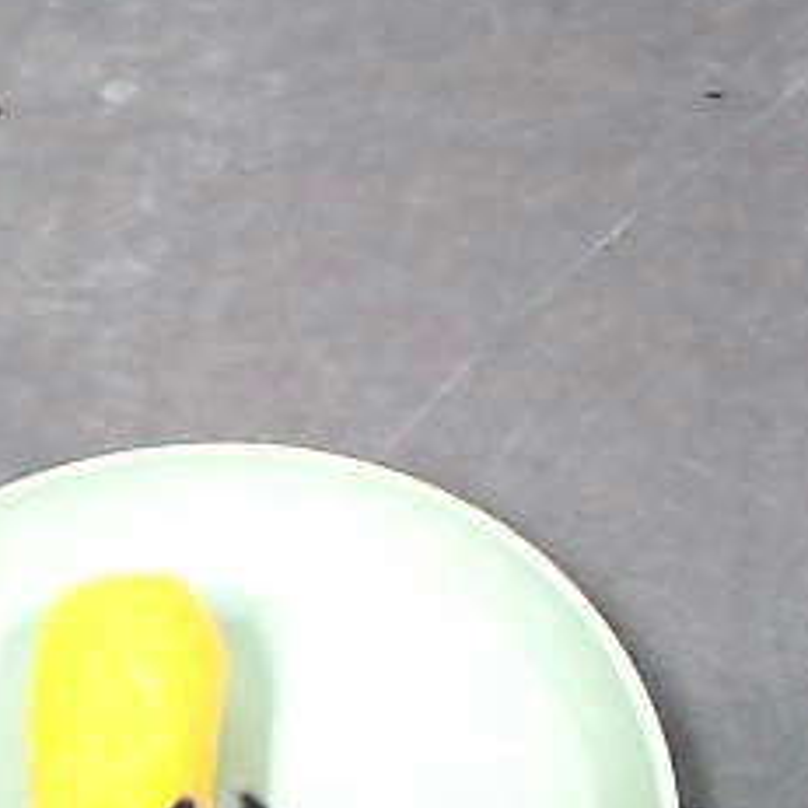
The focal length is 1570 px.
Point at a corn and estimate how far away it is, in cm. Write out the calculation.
Pixel: (113, 715)
Opposite edges: (26, 770), (215, 777)
Size in pixels = √((215 − 26)² + (777 − 770)²) = 189 px
Physical size ≈ 3.7 cm
Distance = focal length × physical size ÷ size in pixels = 1570 × 3.7 ÷ 189 = 30.7 cm
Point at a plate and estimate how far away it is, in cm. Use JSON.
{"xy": [470, 715], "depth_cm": 33.5}
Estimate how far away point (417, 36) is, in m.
0.512
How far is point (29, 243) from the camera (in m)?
0.475
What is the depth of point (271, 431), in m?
0.409
